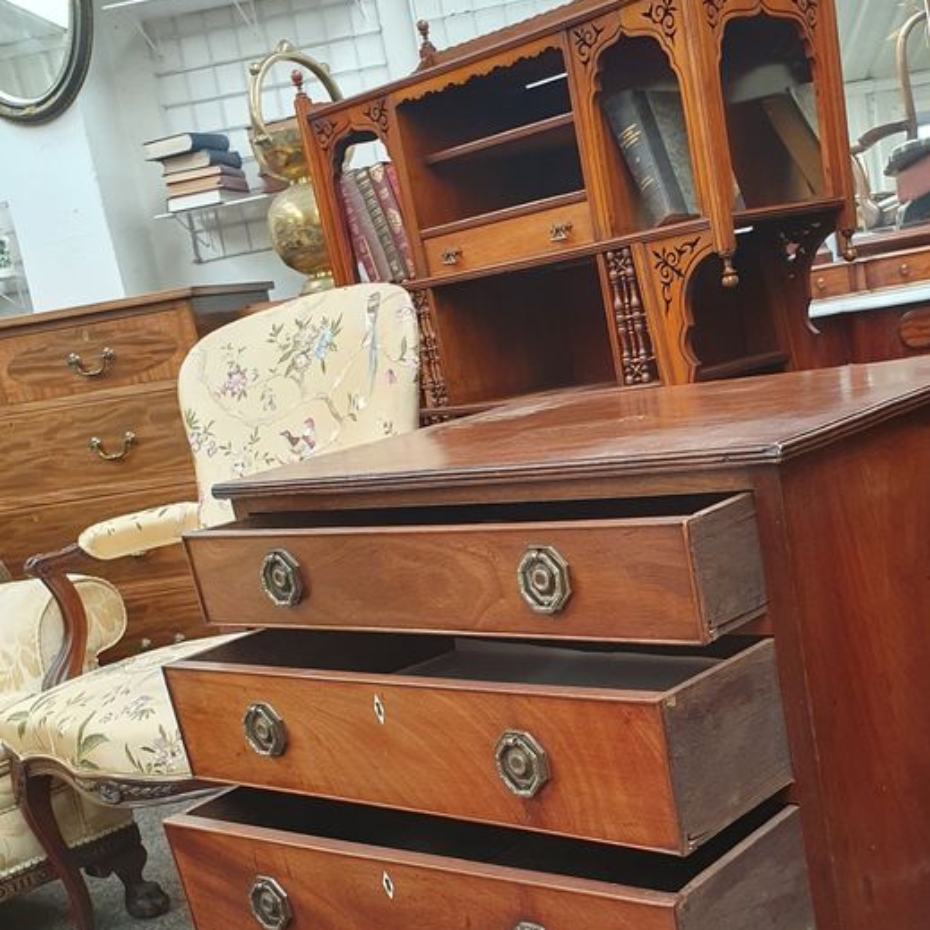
Estimate how far from the lens the top drawer @ (495, 576) is. [metres] Reply in plain English.
Answer:
2.23 m from the camera.
